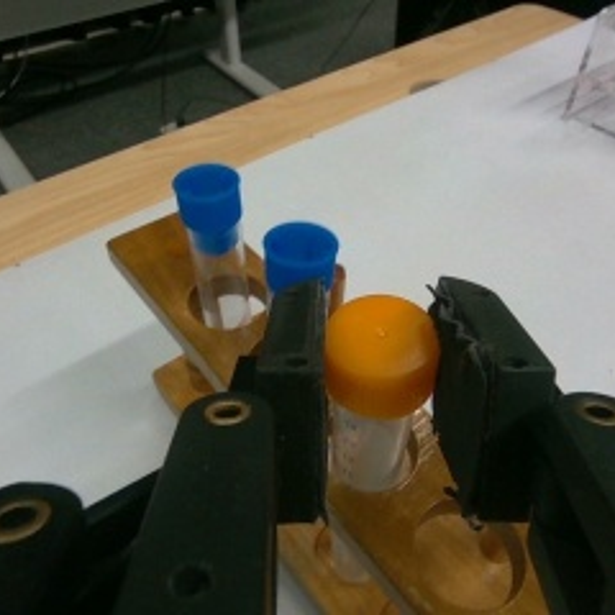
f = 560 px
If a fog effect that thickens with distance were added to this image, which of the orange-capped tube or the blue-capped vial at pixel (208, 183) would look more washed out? the blue-capped vial
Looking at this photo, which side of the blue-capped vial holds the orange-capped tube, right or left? right
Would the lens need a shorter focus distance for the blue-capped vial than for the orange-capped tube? no
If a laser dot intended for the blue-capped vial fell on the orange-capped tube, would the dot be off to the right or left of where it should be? right
